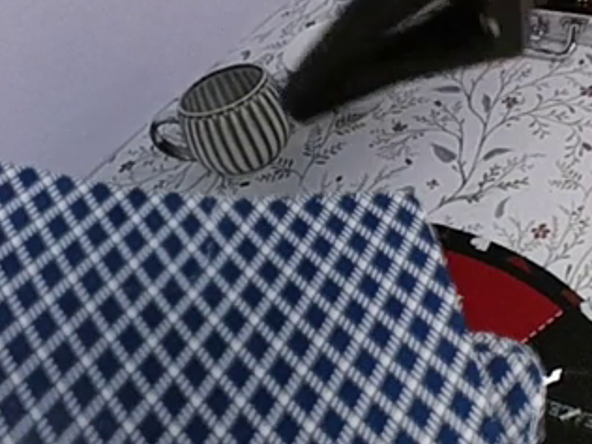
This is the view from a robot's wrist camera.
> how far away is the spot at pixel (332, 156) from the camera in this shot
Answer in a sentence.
The estimated depth of the spot at pixel (332, 156) from the camera is 22.5 inches.
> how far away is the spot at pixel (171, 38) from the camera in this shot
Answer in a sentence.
The estimated depth of the spot at pixel (171, 38) from the camera is 28.5 inches.
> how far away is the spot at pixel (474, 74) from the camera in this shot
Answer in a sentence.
The estimated depth of the spot at pixel (474, 74) from the camera is 23.6 inches.
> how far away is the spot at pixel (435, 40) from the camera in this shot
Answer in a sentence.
The estimated depth of the spot at pixel (435, 40) from the camera is 7.1 inches.
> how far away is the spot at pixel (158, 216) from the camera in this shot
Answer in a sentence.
The estimated depth of the spot at pixel (158, 216) from the camera is 2.7 inches.
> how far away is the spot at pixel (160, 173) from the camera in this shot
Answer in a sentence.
The estimated depth of the spot at pixel (160, 173) from the camera is 25.0 inches.
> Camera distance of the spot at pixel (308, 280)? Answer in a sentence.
Along the camera's viewing axis, the spot at pixel (308, 280) is 2.6 inches out.
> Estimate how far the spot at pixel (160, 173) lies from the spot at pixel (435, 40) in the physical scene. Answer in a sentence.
Taking depth into account, the spot at pixel (435, 40) and the spot at pixel (160, 173) are 19.2 inches apart.
